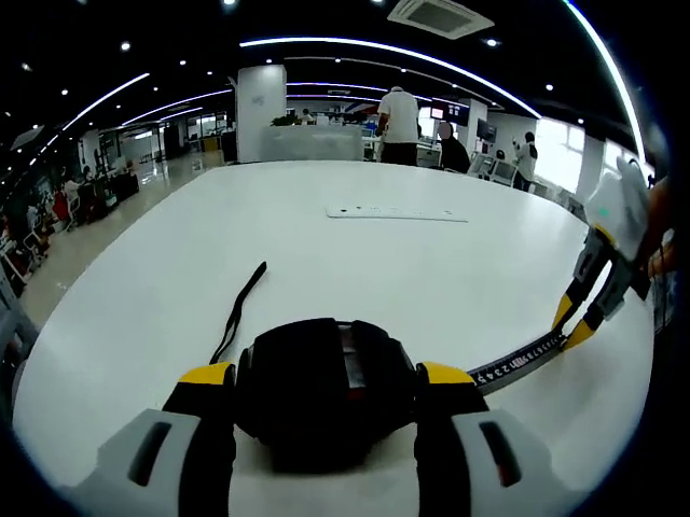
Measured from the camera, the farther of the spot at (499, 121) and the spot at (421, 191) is the spot at (499, 121).
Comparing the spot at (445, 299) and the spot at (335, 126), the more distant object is the spot at (335, 126).
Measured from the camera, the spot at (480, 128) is 117.4 in away.
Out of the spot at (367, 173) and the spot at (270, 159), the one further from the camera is the spot at (270, 159).
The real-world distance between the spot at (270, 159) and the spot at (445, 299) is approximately 35.9 in.
